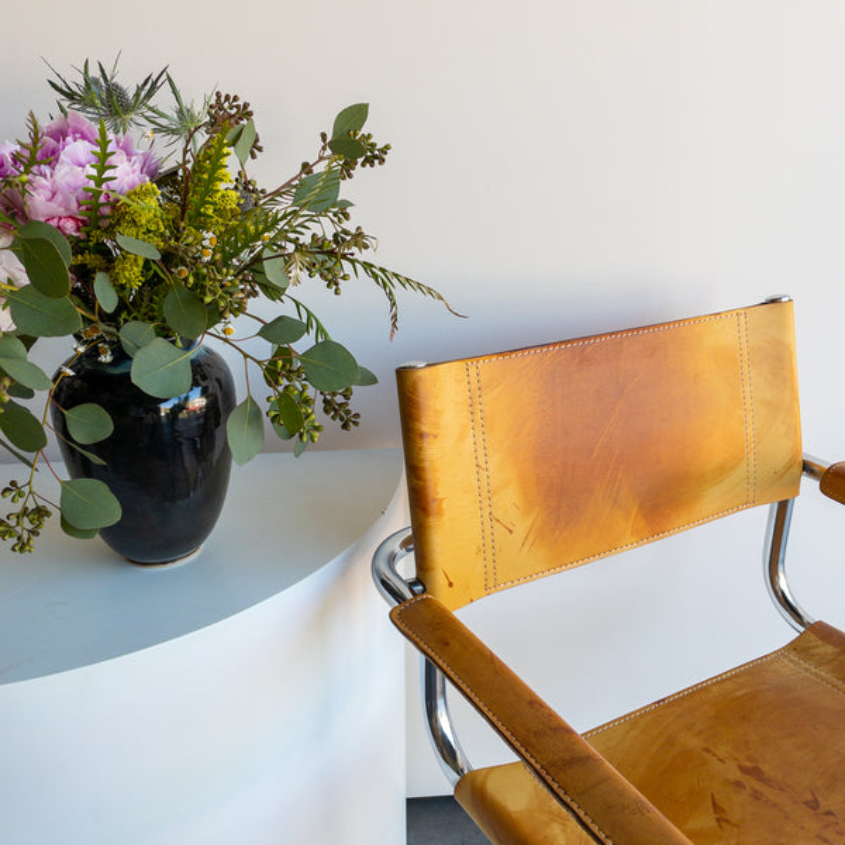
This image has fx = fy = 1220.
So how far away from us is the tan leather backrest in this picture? ~1.49 meters
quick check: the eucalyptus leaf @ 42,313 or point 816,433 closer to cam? the eucalyptus leaf @ 42,313
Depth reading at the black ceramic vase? ~1.34 meters
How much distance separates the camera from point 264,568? ~1.43 meters
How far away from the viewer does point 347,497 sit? ~1.59 meters
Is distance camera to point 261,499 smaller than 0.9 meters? no
